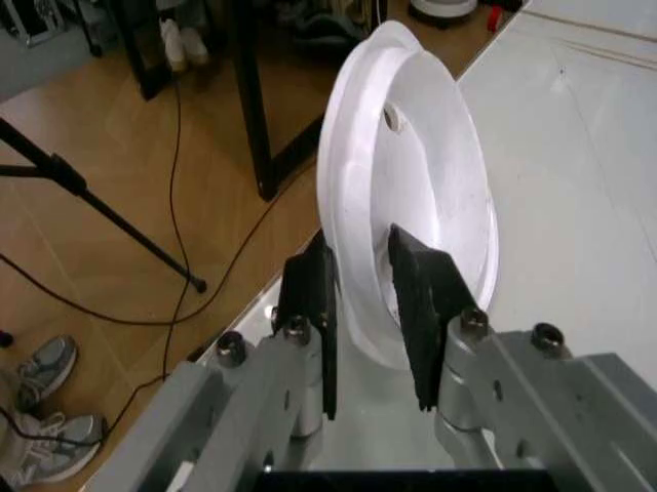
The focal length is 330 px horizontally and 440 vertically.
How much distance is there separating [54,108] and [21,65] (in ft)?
1.660

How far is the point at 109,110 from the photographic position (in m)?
1.600

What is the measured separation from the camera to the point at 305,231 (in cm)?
118.4

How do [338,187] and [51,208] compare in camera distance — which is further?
[51,208]

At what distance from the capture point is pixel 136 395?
915 mm

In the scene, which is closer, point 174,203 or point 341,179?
point 341,179

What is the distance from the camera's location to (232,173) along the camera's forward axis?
53.07 inches

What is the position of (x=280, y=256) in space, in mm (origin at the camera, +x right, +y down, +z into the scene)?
(-157, 26, 1132)

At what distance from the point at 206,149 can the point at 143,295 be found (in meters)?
0.570

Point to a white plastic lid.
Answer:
(420, 205)

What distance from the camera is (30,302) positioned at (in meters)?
1.069

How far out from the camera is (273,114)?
1.554m

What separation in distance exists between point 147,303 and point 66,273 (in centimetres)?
33.3

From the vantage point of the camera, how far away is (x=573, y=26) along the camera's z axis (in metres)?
0.235

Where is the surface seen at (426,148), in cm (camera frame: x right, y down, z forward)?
(5.3, -3.9, 17.6)

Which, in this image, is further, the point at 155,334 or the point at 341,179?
the point at 155,334

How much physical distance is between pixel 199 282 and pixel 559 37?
1002 millimetres

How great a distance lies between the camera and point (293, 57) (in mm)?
1804
